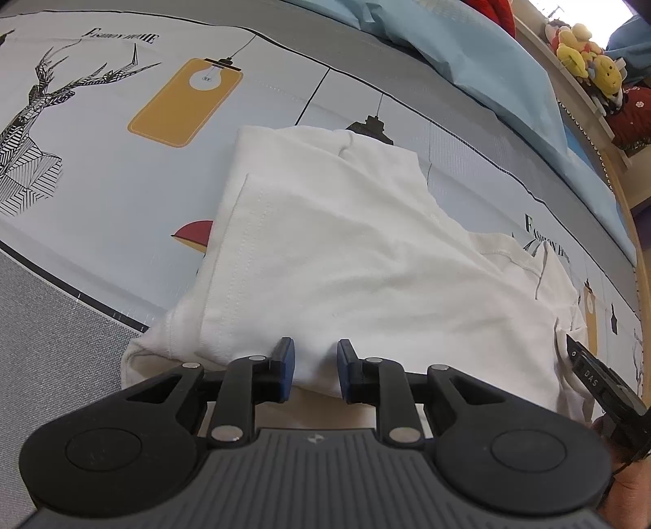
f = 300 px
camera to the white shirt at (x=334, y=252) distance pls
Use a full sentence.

The white shirt at (x=334, y=252) lies at roughly 17.1 cm from the camera.

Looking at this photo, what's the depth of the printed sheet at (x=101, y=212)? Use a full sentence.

The range from the camera to the printed sheet at (x=101, y=212) is 16.3 cm.

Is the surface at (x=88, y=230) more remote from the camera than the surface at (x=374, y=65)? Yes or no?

no

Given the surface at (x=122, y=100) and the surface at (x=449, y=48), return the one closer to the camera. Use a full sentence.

Comparing the surface at (x=122, y=100) and the surface at (x=449, y=48), the smaller distance from the camera belongs to the surface at (x=122, y=100).

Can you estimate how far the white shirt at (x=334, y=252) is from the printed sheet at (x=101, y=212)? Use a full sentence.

As the crow flies, the printed sheet at (x=101, y=212) to the white shirt at (x=334, y=252) is 15.8 cm.

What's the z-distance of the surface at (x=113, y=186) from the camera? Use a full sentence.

In camera coordinates, the surface at (x=113, y=186) has a depth of 17.0 cm.

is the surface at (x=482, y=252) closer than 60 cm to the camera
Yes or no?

yes

